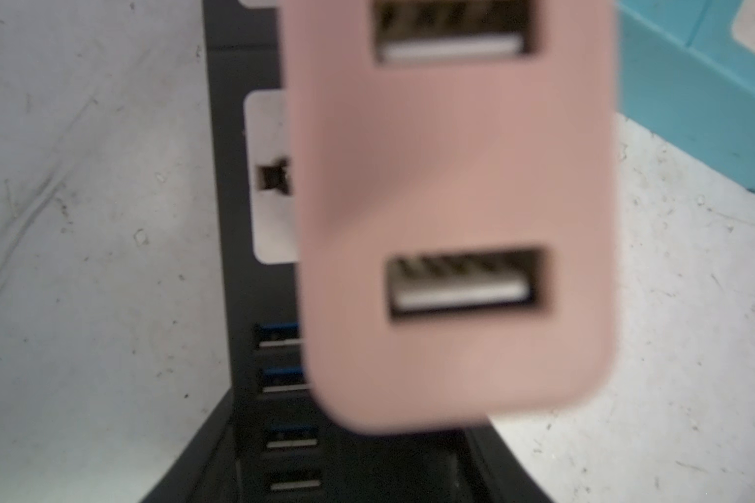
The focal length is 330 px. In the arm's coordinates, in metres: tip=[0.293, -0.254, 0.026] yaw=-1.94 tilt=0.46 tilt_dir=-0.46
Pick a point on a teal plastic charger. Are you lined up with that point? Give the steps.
Teal plastic charger: pixel (704, 91)
Going straight down, the gripper lands at: (347, 395)
Error right in the picture ≈ 0.089 m
Error up in the picture ≈ 0.077 m
Picture right, in the arm's axes = (cos(yaw), sin(yaw)) = (cos(-1.94), sin(-1.94)) = (-0.361, -0.933)
Picture up, in the arm's axes = (-sin(yaw), cos(yaw)) = (0.933, -0.361)
Move = error right × picture right + error up × picture up = 0.089 × (-0.361, -0.933) + 0.077 × (0.933, -0.361) = (0.040, -0.111) m
Goal = tip + move = (0.293, -0.254) + (0.040, -0.111) = (0.333, -0.365) m
Distance to move = √(0.040² + (-0.111)²) = 0.118 m
Lined up (within 0.02 m)? 0.118 ≥ 0.02, so no
